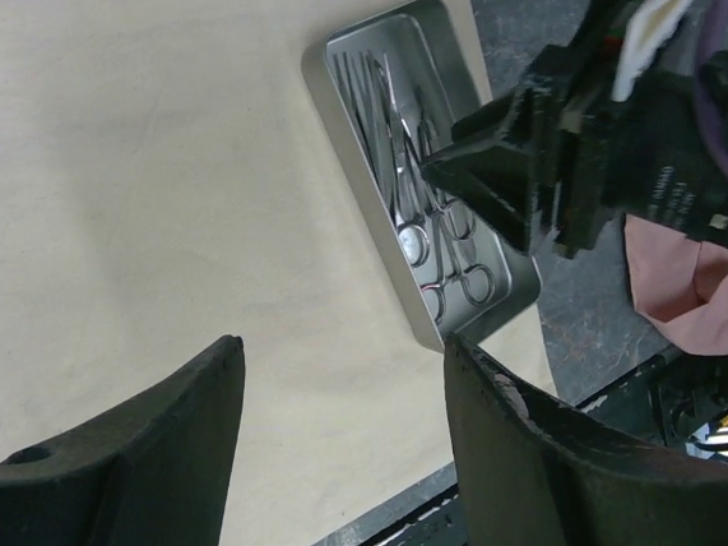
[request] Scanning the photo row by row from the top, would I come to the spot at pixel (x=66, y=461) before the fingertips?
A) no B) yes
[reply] A)
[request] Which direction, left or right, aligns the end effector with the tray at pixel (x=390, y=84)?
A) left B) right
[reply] B)
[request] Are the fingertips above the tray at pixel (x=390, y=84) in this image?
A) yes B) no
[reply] B)
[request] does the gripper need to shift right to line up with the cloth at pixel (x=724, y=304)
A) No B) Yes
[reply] B)
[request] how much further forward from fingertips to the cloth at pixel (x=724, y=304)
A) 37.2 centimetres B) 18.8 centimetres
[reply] B)
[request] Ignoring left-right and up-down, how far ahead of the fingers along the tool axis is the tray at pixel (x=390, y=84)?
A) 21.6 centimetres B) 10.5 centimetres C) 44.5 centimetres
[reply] A)
